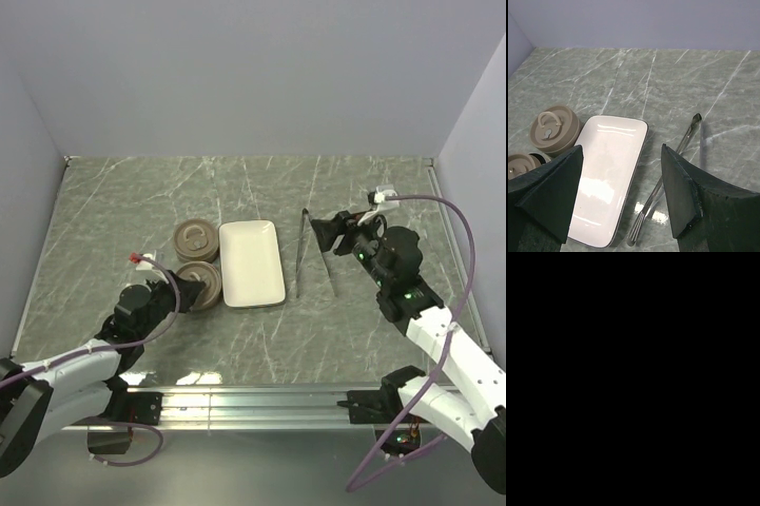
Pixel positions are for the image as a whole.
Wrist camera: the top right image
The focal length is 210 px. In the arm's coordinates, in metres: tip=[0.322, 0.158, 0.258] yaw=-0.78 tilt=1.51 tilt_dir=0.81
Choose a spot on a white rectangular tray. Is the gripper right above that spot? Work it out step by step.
White rectangular tray: pixel (609, 168)
Spot straight below the gripper: (672, 221)
Error right in the image ≈ -0.114 m
Error up in the image ≈ 0.104 m
Image right, in the arm's axes = (cos(yaw), sin(yaw)) = (cos(-0.78), sin(-0.78)) = (0.711, -0.703)
Image up, in the arm's axes = (-sin(yaw), cos(yaw)) = (0.703, 0.711)
Move = error right × image right + error up × image up = -0.114 × (0.711, -0.703) + 0.104 × (0.703, 0.711) = (-0.008, 0.154) m
Goal = tip + move = (0.322, 0.158) + (-0.008, 0.154) = (0.314, 0.312) m
Distance to move = √((-0.008)² + 0.154²) = 0.154 m
Lined up (within 0.02 m)? 0.154 ≥ 0.02, so no
